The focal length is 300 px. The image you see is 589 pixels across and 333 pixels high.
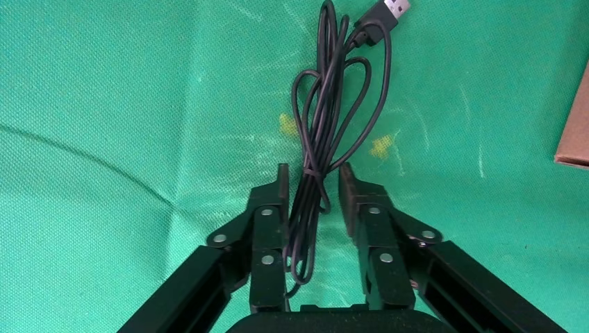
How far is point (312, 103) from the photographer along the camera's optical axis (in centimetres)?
15.8

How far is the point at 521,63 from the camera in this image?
0.607 ft

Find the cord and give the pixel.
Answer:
(326,118)

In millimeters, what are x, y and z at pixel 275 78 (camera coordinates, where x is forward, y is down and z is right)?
(155, -47, -11)

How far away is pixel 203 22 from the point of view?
144mm

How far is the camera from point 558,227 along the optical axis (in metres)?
0.22

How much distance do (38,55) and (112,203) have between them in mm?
74

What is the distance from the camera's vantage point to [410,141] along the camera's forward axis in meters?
0.18

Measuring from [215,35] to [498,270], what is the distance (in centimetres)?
23.8

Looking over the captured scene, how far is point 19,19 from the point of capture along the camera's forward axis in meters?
0.13

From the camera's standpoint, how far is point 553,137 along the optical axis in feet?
0.66

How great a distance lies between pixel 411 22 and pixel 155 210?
0.564ft

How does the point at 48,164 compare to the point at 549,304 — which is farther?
the point at 549,304

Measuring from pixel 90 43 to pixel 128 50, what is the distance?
16 mm

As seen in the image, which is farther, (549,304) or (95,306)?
(549,304)

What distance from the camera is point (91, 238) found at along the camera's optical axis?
15.5 cm

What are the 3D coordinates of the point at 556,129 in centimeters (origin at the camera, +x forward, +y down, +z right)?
(19.9, -2.7, 17.3)

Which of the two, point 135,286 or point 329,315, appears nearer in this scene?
point 329,315
